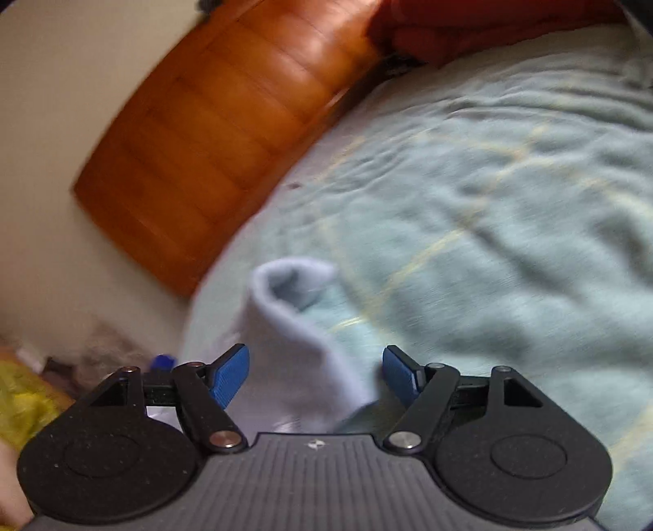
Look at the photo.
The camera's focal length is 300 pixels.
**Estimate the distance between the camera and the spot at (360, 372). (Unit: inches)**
6.3

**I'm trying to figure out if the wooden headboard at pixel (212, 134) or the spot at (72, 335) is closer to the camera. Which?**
wooden headboard at pixel (212, 134)

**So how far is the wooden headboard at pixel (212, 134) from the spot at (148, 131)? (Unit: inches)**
7.8

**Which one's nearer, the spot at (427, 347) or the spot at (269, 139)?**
spot at (427, 347)

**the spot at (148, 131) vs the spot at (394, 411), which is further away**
spot at (148, 131)

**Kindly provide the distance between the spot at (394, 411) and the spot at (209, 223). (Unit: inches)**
30.6

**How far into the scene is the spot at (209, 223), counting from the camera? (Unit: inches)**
31.2

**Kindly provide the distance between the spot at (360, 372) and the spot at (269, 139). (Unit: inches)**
29.2

